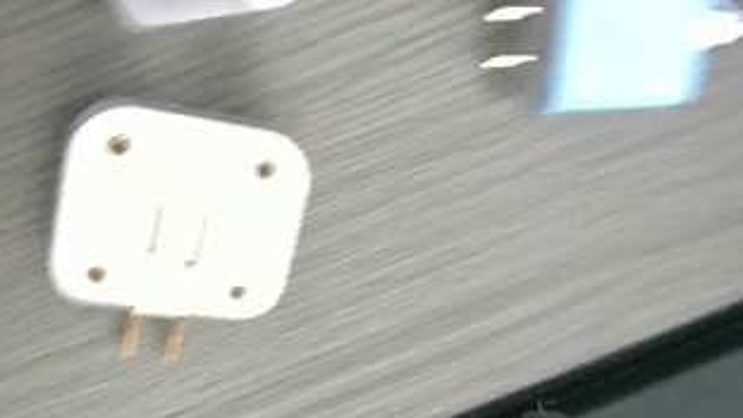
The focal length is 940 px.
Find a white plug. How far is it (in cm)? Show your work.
Location: (177, 220)
Opposite edges: (58, 215), (289, 262)
Span in the image = sqrt((289 - 58)**2 + (262 - 215)**2) = 236 px
Physical span ~ 6.5 cm
Distance = focal length * physical span / span in the image = 940 * 6.5 / 236 = 25.9 cm
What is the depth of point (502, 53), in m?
0.27
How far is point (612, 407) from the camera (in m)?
0.33
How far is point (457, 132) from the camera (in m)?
0.28
